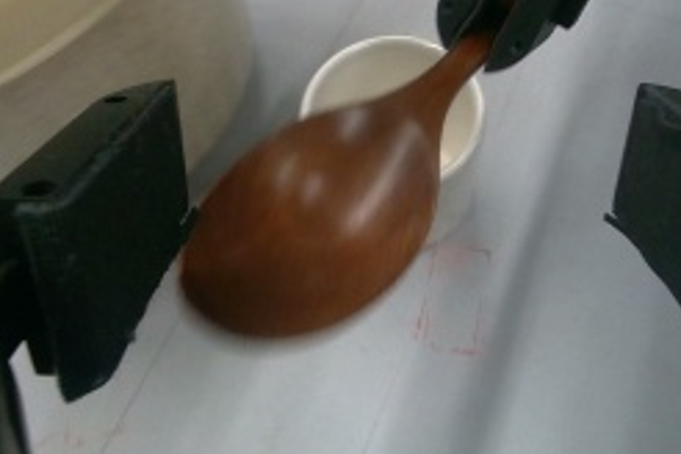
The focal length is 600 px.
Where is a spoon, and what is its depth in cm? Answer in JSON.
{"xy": [316, 211], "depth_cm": 10.7}
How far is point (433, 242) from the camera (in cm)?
24.9
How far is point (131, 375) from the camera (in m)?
0.245
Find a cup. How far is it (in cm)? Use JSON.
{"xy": [380, 62], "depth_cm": 22.2}
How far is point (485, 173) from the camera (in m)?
0.267
